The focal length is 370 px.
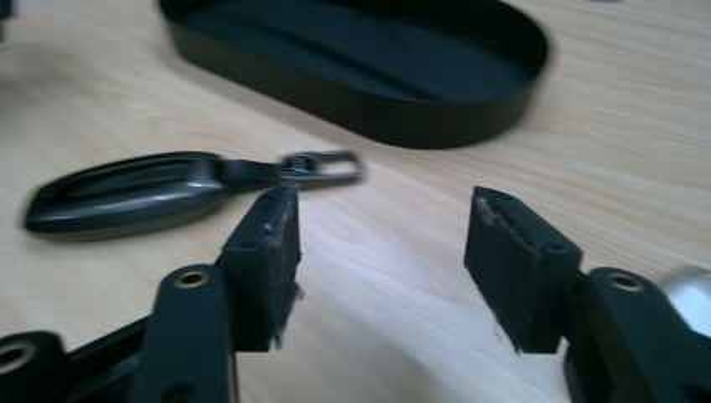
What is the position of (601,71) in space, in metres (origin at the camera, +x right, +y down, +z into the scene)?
(0.176, -0.092, 0.258)

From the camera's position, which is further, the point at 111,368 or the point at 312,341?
the point at 312,341

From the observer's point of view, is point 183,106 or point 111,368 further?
point 183,106

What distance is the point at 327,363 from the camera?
0.127 metres

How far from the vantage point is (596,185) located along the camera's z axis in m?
0.183

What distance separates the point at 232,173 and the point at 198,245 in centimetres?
3.6

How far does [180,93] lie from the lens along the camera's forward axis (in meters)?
0.239

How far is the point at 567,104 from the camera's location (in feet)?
0.754

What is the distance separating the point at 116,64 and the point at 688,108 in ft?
1.271

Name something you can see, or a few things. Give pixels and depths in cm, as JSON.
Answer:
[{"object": "tray", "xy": [436, 118], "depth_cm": 18.5}, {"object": "fob", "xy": [126, 197], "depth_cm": 15.8}]

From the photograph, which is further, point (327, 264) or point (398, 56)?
point (398, 56)

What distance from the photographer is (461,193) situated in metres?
0.180

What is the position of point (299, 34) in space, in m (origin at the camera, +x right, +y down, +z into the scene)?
(-0.044, -0.133, 0.290)

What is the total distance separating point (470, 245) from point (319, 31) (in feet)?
0.816

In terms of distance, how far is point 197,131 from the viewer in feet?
0.698

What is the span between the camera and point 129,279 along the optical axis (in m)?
0.148

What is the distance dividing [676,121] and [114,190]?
12.18 inches

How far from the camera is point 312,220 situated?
6.64 inches
